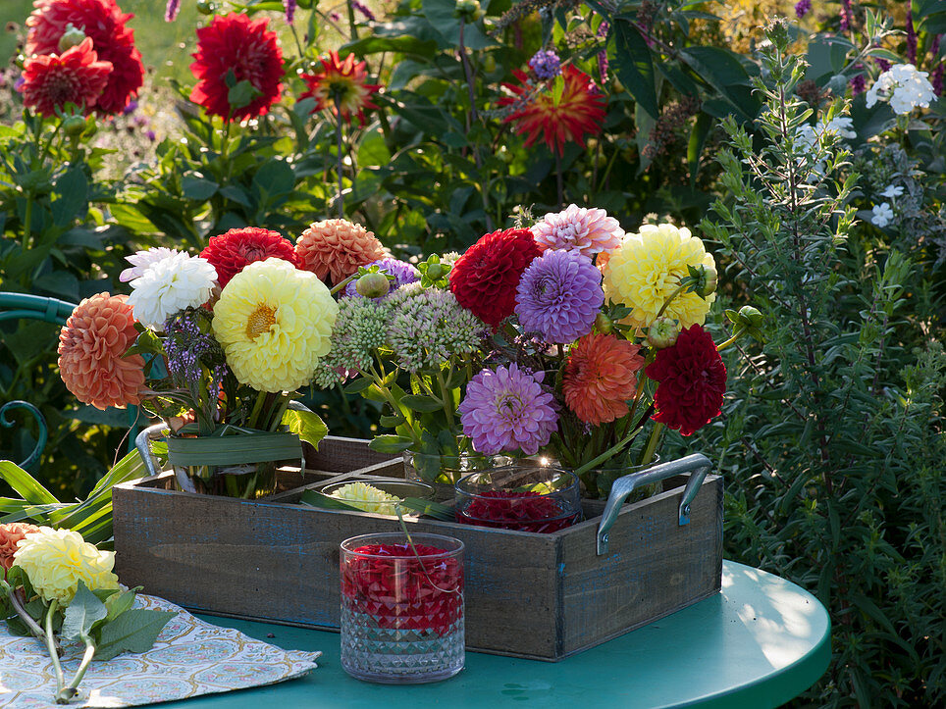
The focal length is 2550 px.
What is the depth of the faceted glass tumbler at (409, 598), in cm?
181.8
